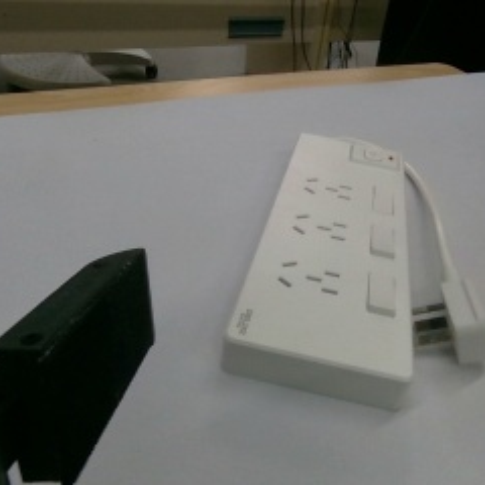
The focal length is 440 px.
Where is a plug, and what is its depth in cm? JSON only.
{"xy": [465, 316], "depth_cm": 21.1}
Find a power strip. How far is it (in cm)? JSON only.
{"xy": [320, 332], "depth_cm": 20.2}
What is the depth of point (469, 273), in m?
0.286
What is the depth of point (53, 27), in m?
1.219
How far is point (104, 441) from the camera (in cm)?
17.6
